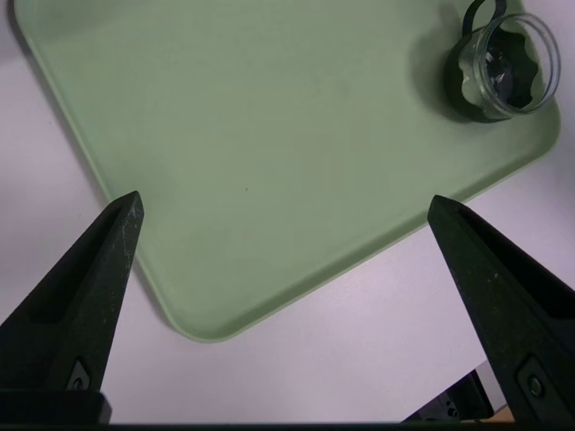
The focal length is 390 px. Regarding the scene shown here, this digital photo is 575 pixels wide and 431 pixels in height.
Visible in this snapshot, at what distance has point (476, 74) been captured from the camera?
294 mm

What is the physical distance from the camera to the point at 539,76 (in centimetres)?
32.4

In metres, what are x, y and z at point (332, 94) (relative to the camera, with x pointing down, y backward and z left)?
(-0.094, -0.305, -0.034)

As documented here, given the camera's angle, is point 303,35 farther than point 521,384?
Yes

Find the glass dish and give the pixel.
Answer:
[508, 65]

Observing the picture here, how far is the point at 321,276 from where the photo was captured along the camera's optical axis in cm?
30.0

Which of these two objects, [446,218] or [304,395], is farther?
[304,395]

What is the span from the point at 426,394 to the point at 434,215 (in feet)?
0.882

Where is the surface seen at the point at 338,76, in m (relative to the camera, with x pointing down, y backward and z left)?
(-0.108, -0.306, -0.039)

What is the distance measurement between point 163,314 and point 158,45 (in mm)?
185

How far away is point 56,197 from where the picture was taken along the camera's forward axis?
0.236 metres

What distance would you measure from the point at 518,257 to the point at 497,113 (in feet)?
0.826

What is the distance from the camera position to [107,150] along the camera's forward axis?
0.247 meters

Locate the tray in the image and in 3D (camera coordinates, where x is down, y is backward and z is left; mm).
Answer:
(255, 179), at (-26, -282, 24)

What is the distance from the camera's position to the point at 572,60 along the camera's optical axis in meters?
0.395

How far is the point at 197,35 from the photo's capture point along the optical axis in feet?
0.880

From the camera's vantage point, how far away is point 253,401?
0.281m

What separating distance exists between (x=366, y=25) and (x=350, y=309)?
0.746ft

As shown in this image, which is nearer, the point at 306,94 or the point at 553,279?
the point at 553,279
